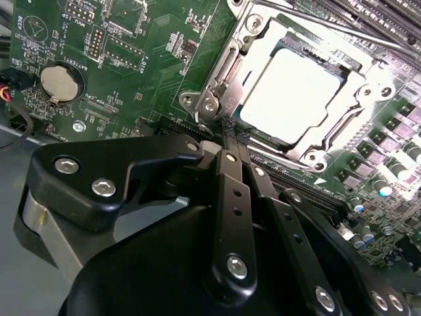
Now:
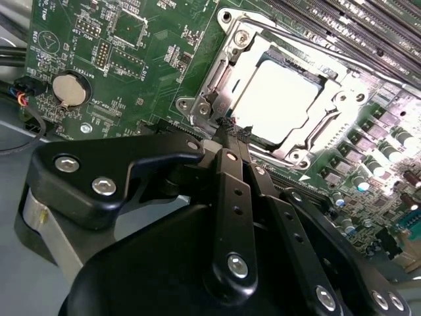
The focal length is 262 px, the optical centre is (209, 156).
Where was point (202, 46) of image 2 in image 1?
[209, 33]
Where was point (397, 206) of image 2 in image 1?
[420, 212]
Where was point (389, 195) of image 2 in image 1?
[413, 200]
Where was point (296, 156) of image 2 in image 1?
[312, 157]
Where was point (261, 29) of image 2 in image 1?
[277, 13]
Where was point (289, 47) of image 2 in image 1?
[307, 33]
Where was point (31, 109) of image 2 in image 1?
[17, 105]
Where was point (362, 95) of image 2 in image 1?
[389, 89]
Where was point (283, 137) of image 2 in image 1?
[298, 136]
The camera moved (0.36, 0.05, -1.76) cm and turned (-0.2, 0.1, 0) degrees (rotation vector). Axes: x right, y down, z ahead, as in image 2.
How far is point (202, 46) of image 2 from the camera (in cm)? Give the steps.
Same point in image 1: (209, 33)
Lens distortion: small
Corrected for the turn = (209, 33) rotated by (0.2, -0.1, 0) degrees = (209, 32)
Disparity in y = 32 - 46 = -14 px
Pixels from centre = 32 - 156 = -124 px
Depth = (focal length × move down - pixels from centre × move ahead) / disparity = (262 × 0.05 - (-124) × (-1.76)) / (-14) = (13.1 - 218.24) / (-14) = -205.14 / (-14) = 14.7 cm
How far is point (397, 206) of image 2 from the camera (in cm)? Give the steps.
Same point in image 1: (420, 212)
Lens distortion: small
Corrected for the turn = (420, 212) rotated by (0.2, -0.1, 0) degrees = (419, 211)
Disparity in x = 419 - 397 = 22 px
Pixels from centre = 419 - 209 = 210 px
Depth = (focal length × move right - pixels from centre × move ahead) / disparity = (262 × 0.36 - 210 × (-1.76)) / 22 = (94.32 - (-369.6)) / 22 = 463.92 / 22 = 21.1 cm
